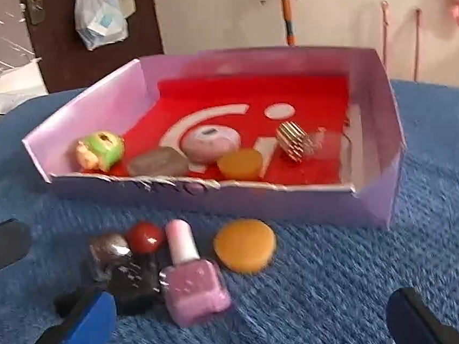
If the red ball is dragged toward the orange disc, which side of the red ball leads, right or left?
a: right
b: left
a
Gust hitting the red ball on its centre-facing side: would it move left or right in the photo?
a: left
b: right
a
